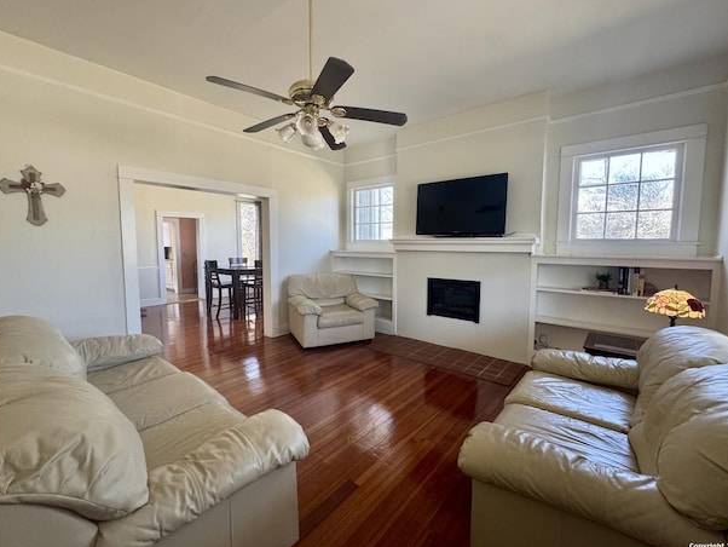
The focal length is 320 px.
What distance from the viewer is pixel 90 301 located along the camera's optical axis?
297 centimetres

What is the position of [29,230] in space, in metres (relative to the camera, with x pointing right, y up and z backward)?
(-2.83, 0.36, -2.63)

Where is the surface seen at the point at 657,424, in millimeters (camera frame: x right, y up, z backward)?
(1192, -611, -1321)

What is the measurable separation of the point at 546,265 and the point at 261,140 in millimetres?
3914

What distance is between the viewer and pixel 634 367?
201 centimetres

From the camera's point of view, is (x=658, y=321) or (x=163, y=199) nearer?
(x=658, y=321)

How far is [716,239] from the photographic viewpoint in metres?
2.87

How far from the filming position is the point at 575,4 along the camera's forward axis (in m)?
2.19

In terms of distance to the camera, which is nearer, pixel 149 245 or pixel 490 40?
pixel 490 40

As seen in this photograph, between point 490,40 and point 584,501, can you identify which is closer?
point 584,501

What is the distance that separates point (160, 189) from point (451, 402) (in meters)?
7.42

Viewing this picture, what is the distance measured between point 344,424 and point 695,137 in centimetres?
398

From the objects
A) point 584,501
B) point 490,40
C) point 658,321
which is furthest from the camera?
point 658,321

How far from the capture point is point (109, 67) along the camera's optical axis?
2.91 metres

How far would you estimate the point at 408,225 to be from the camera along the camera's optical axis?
4.65 metres

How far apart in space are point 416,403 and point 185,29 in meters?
3.53

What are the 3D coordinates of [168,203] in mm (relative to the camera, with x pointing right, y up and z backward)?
(-4432, 1581, -7100)

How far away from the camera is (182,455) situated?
1.35 m

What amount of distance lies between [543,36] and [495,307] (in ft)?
8.68

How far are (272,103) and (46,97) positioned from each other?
1993mm

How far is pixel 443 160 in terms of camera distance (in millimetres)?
4209

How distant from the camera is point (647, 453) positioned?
4.27 ft

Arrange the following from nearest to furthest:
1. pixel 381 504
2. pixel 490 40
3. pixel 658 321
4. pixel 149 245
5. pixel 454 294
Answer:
pixel 381 504 → pixel 490 40 → pixel 658 321 → pixel 454 294 → pixel 149 245
